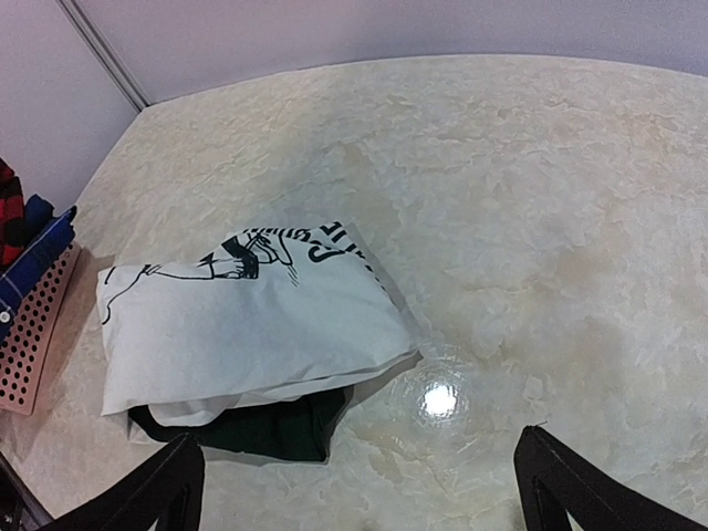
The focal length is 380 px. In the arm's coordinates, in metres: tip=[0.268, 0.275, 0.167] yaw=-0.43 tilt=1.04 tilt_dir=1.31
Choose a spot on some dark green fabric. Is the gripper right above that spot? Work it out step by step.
Dark green fabric: pixel (283, 430)
Going straight down, the gripper lands at: (427, 471)
Offset right in the image ≈ -0.093 m
Offset up in the image ≈ 0.030 m
Image right, in the arm's axes = (cos(yaw), sin(yaw)) = (cos(-0.43), sin(-0.43)) = (0.909, -0.417)
Image up, in the arm's axes = (-sin(yaw), cos(yaw)) = (0.417, 0.909)
Move = offset right * image right + offset up * image up = -0.093 * (0.909, -0.417) + 0.030 * (0.417, 0.909) = (-0.072, 0.066) m
Target = tip + move = (0.268, 0.275) + (-0.072, 0.066) = (0.196, 0.341) m
Distance to move = sqrt((-0.072)^2 + 0.066^2) = 0.098 m
Lined up (within 0.02 m)? 0.098 >= 0.02, so no
